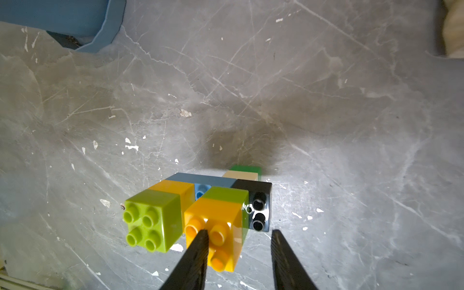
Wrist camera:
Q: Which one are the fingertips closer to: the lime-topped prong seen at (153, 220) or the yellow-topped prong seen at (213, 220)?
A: The yellow-topped prong.
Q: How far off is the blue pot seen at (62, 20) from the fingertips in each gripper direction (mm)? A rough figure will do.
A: 179 mm to the left, 120 mm up, 134 mm forward.
